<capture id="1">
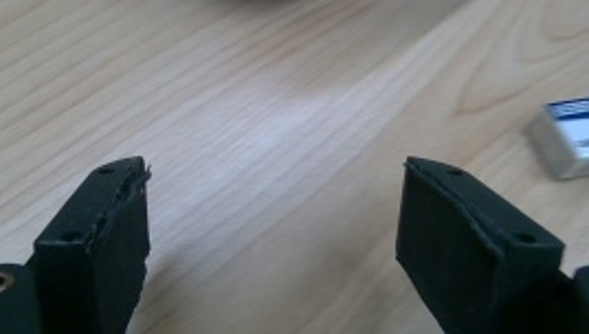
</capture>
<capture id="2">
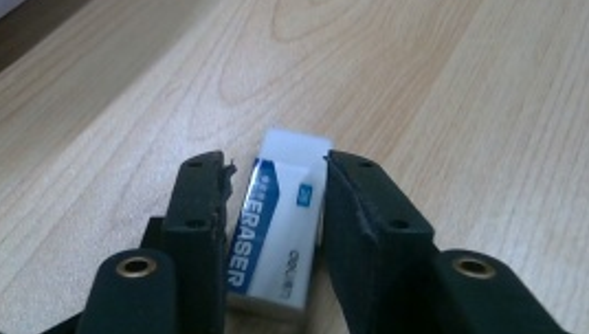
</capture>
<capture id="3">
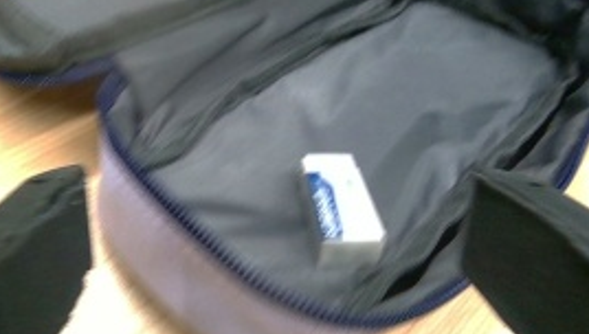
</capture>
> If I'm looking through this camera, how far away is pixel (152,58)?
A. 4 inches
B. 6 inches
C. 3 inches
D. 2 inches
B
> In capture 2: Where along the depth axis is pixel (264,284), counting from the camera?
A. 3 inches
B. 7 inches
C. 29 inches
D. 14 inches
A
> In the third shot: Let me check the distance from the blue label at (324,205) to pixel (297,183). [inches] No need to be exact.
1 inch
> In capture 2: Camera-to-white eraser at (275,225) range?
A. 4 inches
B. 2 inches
A
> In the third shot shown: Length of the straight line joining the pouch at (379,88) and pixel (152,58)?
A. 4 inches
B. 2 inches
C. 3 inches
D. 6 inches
A
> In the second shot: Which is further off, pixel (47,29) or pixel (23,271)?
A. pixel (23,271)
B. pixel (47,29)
B
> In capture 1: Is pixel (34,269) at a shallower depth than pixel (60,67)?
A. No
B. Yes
B
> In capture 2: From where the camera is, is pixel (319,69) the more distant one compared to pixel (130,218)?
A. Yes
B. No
A
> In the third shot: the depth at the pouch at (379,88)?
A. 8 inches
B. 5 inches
A
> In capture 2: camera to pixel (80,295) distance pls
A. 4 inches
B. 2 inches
A
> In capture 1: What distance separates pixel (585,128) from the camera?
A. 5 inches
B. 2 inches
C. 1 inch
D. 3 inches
A
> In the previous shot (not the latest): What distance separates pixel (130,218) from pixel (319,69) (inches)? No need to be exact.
3 inches
